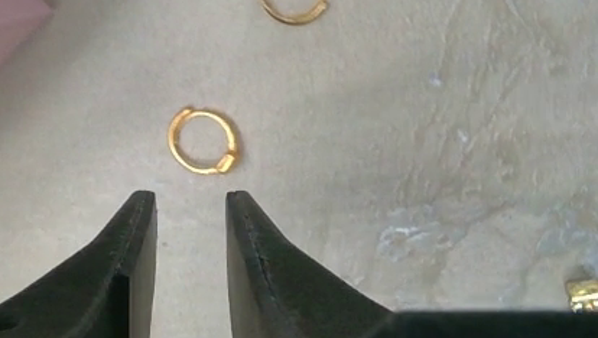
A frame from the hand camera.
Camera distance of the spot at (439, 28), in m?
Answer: Roughly 0.188m
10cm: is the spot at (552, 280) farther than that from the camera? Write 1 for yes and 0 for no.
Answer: 1
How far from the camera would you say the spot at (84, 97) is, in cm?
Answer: Roughly 20.1cm
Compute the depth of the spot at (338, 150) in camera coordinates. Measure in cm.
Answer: Roughly 20.2cm
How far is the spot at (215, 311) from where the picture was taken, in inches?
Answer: Roughly 8.9in
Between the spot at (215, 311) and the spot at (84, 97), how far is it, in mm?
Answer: Roughly 89mm
